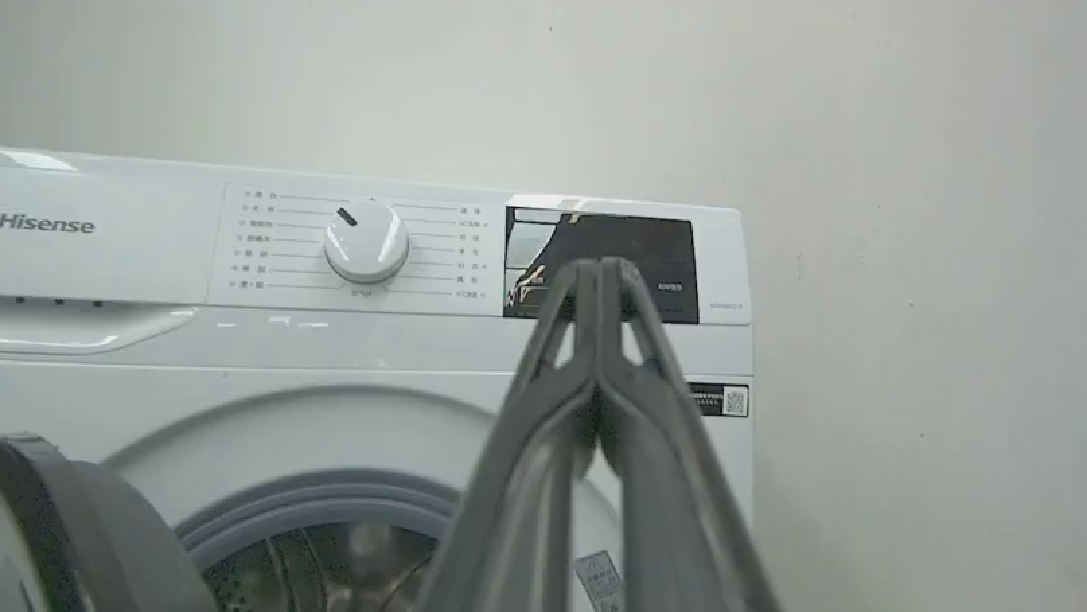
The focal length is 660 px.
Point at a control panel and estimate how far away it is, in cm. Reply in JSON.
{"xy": [338, 245], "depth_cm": 45.2}
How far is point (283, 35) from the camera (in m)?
1.01
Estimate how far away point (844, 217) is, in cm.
115.4
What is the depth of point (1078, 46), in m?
1.27
